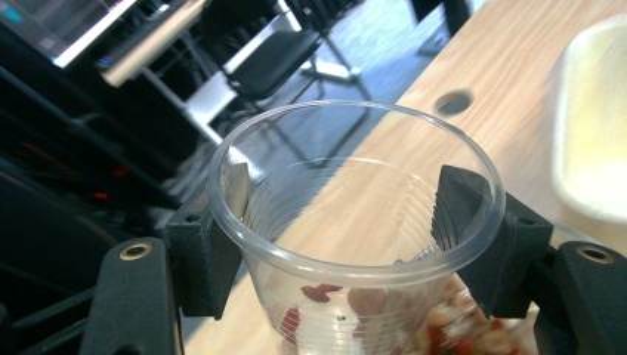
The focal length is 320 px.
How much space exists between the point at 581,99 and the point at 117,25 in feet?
5.77

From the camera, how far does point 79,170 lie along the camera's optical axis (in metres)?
1.68

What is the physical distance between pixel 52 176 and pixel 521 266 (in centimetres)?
200.0

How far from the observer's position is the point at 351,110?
0.12m

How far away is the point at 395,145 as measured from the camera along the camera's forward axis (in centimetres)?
12.0

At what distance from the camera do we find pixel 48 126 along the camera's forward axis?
5.069 feet

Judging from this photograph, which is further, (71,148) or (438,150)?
(71,148)

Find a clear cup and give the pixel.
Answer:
(348,244)

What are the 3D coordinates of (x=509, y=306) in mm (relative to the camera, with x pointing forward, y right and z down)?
(79, 48, 32)

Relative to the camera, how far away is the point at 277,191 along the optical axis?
4.88 inches

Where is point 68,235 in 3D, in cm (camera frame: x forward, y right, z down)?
(106.0, -81.6, 19.3)

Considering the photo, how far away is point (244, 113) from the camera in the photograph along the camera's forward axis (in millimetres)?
2160

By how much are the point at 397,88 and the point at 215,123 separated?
46.66 inches

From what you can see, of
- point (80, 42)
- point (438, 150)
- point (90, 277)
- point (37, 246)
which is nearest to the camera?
point (438, 150)

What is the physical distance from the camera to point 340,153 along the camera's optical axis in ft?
0.43

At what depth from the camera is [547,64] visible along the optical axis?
39.8cm

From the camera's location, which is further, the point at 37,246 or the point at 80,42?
the point at 80,42

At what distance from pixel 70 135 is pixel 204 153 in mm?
701
